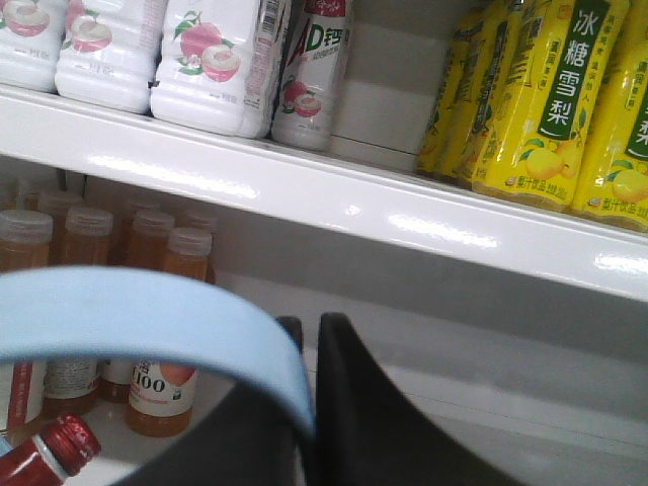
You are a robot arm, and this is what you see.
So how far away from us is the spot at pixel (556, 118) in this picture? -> About 32.9 centimeters from the camera.
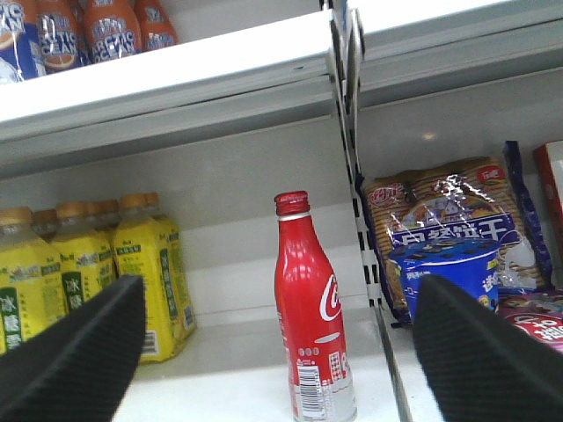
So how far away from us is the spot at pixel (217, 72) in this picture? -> About 29.3 centimeters from the camera.
